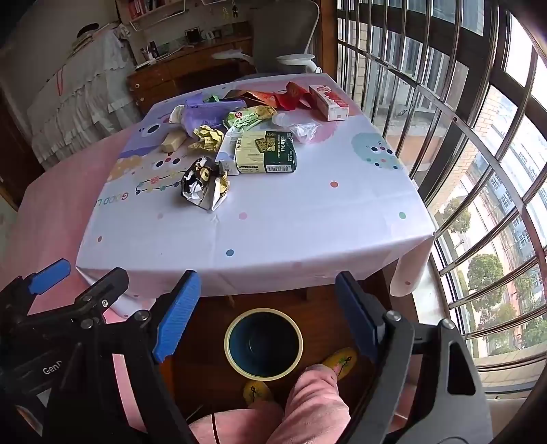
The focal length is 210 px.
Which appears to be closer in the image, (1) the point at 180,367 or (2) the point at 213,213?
(2) the point at 213,213

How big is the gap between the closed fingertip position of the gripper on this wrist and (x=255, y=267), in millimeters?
144

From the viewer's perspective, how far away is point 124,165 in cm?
45.0

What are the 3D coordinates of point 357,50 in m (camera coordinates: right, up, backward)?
(0.420, 0.770, -0.700)

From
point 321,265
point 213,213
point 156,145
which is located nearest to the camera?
point 321,265

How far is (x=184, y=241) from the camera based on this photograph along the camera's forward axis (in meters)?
0.30

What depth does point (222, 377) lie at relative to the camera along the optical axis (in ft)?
2.21

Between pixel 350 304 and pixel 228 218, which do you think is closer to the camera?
pixel 350 304

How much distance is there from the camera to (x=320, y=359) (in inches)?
26.70

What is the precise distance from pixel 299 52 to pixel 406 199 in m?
1.03

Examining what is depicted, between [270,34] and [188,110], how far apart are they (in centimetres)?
102.2

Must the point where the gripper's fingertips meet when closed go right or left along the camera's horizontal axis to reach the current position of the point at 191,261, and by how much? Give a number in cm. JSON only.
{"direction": "left", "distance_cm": 10.7}

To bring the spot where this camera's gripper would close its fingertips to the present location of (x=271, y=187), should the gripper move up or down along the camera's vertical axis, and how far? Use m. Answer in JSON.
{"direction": "up", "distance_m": 0.080}

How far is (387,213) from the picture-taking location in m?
0.28

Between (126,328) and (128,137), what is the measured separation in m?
1.08

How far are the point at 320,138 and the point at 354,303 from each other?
1.216 ft

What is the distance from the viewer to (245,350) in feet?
2.14

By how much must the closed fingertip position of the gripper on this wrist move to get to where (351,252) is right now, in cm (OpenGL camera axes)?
(11.1, -1.4, -13.3)

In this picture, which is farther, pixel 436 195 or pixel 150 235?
pixel 436 195

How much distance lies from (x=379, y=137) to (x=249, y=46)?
48.77 inches

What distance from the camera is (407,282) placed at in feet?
1.14

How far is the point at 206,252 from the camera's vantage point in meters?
0.28

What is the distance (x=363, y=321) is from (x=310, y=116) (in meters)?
0.46

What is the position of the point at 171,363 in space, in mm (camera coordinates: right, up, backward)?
(-433, -674, -708)

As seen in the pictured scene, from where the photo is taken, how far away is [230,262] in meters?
0.27

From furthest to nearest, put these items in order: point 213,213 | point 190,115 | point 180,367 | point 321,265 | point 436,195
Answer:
point 180,367 → point 436,195 → point 190,115 → point 213,213 → point 321,265

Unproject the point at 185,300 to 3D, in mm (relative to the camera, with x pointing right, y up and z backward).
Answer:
(-41, -43, -95)
